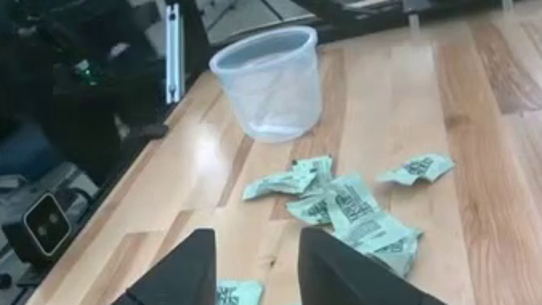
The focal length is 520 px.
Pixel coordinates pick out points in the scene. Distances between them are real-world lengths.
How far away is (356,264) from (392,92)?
18.35 inches

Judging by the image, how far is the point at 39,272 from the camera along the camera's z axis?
1.352ft

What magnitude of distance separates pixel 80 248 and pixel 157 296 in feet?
1.296

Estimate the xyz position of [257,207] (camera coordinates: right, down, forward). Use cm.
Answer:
(-1.2, 4.4, 41.7)

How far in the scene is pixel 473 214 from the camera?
0.345 m

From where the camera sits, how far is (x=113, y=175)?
0.546 meters

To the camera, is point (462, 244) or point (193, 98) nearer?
point (462, 244)

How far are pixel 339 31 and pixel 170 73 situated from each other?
9.43 inches

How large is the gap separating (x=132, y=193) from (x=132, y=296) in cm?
44.1

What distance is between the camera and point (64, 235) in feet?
1.427

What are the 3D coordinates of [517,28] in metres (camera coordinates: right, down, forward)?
(0.260, -0.133, 0.591)

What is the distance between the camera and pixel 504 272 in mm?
297

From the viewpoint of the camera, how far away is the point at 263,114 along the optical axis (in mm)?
491

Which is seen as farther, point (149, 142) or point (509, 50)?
point (149, 142)

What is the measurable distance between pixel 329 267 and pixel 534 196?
0.301 meters

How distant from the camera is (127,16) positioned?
0.890 m

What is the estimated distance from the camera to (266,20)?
84.6 cm

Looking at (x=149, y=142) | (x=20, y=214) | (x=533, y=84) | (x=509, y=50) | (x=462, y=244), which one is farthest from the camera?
(x=149, y=142)

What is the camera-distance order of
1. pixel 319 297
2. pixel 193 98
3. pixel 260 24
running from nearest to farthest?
1. pixel 319 297
2. pixel 193 98
3. pixel 260 24

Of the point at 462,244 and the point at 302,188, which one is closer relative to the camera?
the point at 462,244

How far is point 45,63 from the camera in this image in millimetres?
847

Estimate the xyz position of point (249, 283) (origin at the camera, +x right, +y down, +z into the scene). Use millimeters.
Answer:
(-15, 85, 338)

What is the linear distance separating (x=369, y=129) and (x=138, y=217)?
22.1 cm
